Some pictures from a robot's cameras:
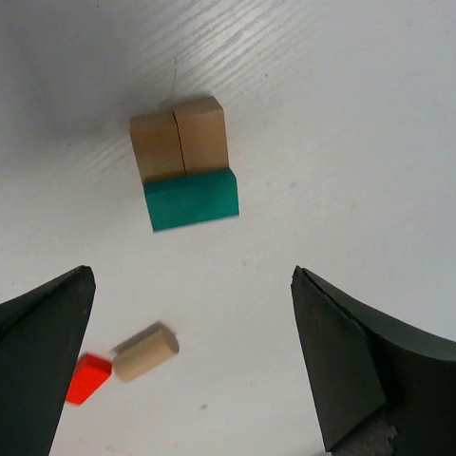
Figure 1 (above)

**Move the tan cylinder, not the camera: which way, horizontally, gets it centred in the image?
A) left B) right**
B

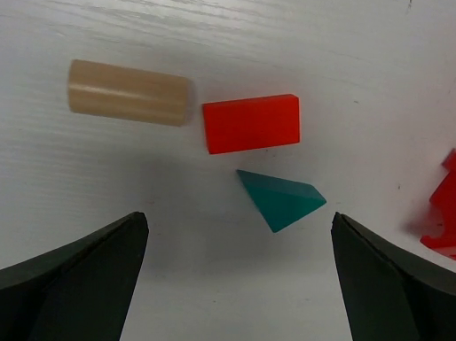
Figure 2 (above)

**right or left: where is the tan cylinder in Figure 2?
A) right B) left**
B

